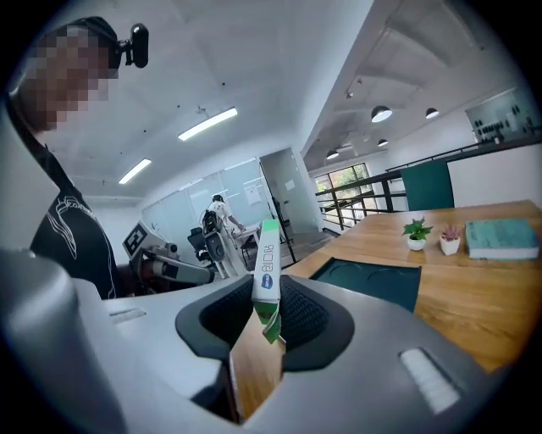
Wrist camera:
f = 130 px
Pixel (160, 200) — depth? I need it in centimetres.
338.2
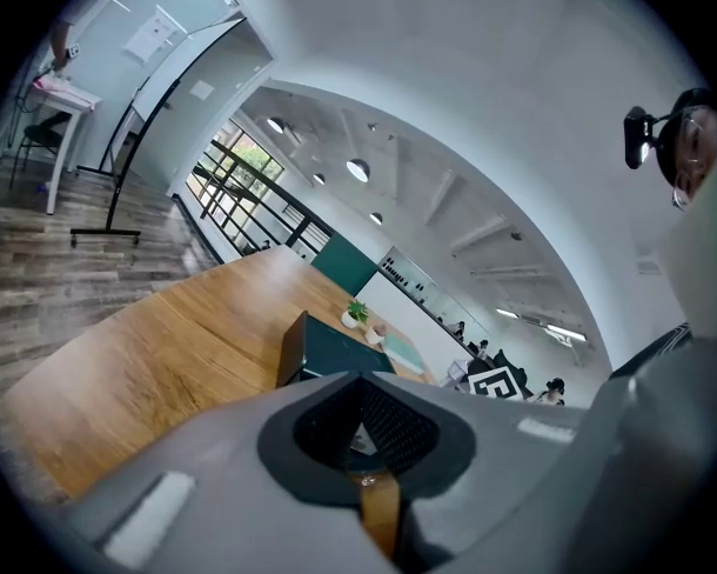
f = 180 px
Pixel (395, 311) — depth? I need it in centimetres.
123.1
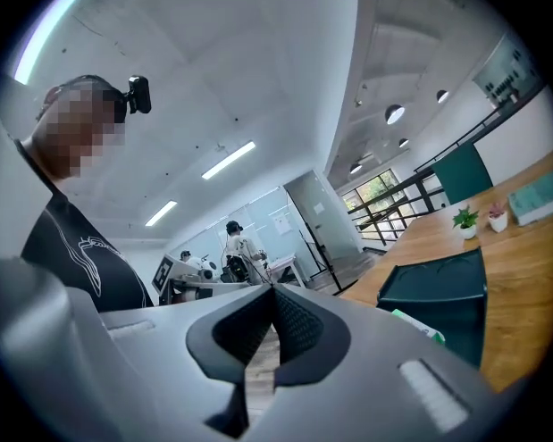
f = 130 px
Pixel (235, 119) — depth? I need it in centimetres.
236.4
